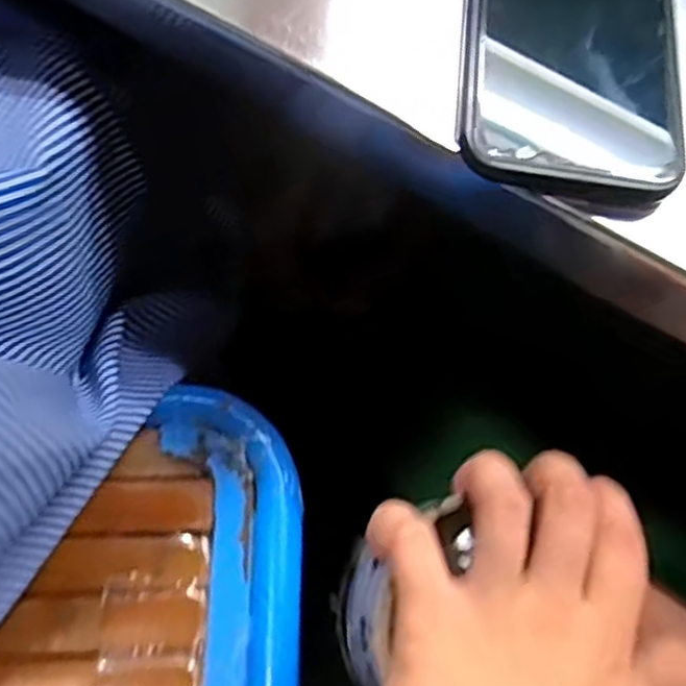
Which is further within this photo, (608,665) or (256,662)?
(256,662)

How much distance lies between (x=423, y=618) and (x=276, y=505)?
136 millimetres

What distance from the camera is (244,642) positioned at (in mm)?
338

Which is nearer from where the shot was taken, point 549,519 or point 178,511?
point 549,519

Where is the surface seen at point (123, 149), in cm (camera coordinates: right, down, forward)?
(-10.3, -9.2, 36.4)

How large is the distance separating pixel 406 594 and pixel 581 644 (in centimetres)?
5.3

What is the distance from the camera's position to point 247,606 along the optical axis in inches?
13.47

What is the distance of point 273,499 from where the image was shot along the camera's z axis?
0.357 meters

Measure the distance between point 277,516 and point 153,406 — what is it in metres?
0.075

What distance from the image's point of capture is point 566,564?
0.801 feet

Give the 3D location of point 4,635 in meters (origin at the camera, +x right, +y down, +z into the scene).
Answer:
(-0.132, 0.112, 0.330)

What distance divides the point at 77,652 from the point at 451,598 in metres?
0.174

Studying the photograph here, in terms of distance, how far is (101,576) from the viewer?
0.342m

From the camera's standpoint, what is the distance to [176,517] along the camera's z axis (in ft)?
1.160

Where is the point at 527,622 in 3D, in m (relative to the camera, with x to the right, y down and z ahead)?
(0.054, 0.080, 0.232)

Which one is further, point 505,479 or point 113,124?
point 113,124

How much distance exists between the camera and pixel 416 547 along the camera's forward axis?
23.9 cm

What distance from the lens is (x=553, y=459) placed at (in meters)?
0.270

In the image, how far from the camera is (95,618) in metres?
0.336

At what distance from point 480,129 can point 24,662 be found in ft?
0.886

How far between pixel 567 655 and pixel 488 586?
29mm
